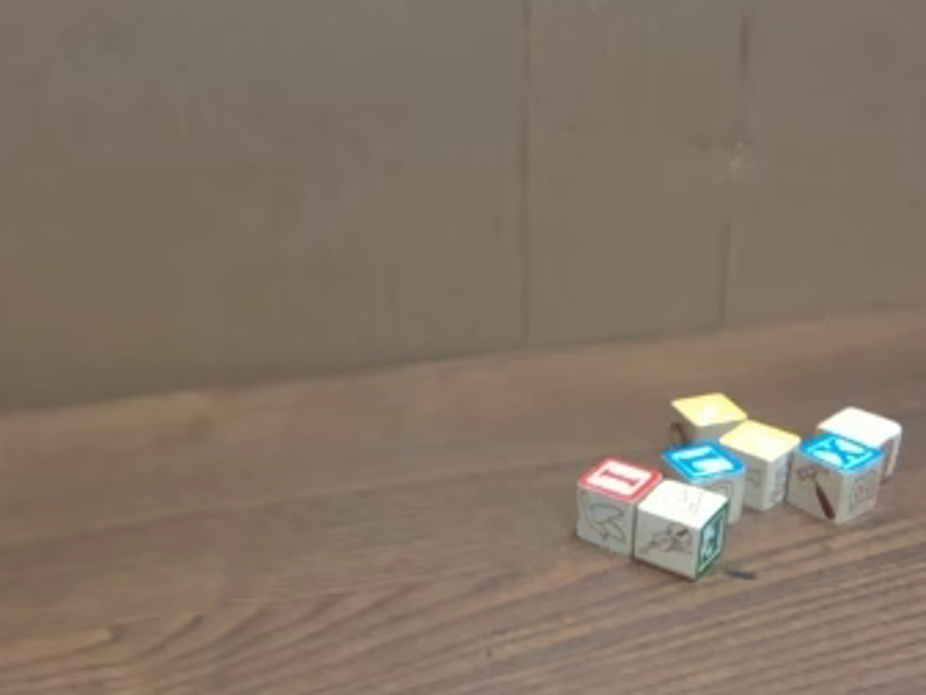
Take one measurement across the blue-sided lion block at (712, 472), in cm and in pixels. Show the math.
True size ≈ 3.7 cm
Edge pixels: (679, 447), (742, 495)
Size in pixels = √((742 − 679)² + (495 − 447)²) = 79 px
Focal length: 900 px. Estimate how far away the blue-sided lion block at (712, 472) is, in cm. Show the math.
Distance from the camera = focal length × true size / size in pixels = 900 × 3.7 / 79 = 42.2 cm
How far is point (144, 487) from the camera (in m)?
0.501
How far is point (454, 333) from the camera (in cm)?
63.7
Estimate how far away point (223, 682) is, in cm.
35.8
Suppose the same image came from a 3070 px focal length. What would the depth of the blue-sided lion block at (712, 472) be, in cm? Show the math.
Distance from the camera = focal length × true size / size in pixels = 3070 × 3.7 / 79 = 143.8 cm
